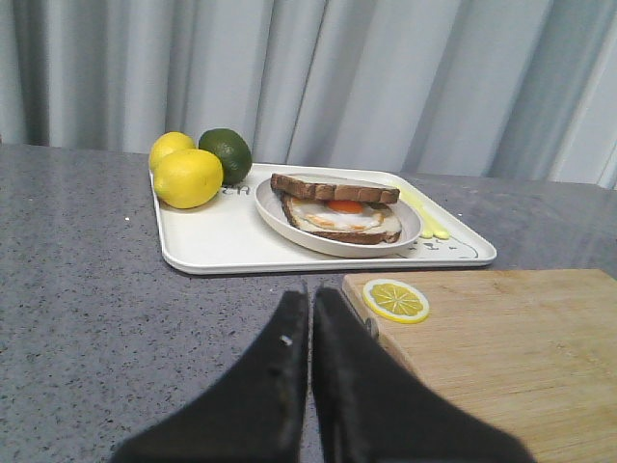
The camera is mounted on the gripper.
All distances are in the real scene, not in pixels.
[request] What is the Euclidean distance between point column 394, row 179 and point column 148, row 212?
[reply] approx 384 millimetres
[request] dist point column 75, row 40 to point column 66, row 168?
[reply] It's about 167 millimetres.
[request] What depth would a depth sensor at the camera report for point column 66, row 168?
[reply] The depth is 567 millimetres.
